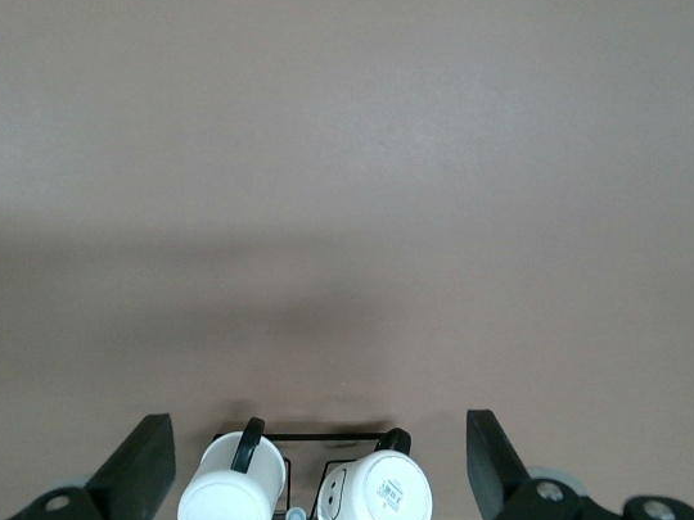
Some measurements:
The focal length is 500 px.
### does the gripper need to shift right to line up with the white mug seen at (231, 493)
no

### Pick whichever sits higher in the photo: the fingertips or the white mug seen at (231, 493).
The fingertips are higher in the photo.

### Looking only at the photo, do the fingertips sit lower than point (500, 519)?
No.

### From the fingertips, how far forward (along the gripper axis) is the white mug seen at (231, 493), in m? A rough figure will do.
About 0.26 meters, forward only.

